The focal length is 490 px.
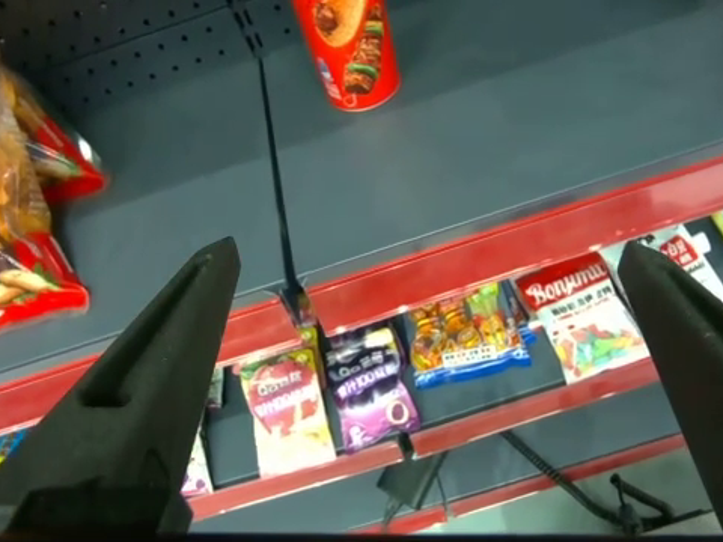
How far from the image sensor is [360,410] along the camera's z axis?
679 millimetres

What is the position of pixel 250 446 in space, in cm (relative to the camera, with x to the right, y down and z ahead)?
(-15.9, 25.5, 71.7)

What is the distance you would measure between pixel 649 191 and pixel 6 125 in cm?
46.6

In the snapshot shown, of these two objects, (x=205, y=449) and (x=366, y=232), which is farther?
(x=205, y=449)

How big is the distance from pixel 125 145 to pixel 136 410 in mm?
458

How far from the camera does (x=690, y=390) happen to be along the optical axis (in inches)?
3.70

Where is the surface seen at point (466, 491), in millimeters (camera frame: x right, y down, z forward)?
(210, 441, 955)

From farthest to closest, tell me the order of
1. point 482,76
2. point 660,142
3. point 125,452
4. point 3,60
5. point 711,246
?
point 711,246 > point 3,60 > point 482,76 > point 660,142 > point 125,452

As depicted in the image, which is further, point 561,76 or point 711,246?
point 711,246

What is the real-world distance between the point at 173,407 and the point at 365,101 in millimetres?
359

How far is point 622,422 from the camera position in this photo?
0.949m

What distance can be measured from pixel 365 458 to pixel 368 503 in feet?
1.223

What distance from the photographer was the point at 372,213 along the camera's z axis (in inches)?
13.70

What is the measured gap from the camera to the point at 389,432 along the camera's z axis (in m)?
0.657

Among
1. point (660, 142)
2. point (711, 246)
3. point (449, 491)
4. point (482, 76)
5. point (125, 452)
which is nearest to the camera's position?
point (125, 452)

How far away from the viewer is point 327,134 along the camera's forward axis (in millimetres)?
409

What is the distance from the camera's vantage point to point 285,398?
2.307 feet

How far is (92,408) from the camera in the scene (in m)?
0.079

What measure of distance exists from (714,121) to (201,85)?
44.6 cm

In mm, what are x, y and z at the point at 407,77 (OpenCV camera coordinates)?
(40, -166, 422)

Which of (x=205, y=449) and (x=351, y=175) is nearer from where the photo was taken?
(x=351, y=175)

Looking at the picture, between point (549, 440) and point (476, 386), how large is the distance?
0.416m

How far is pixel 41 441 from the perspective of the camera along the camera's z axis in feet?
0.241
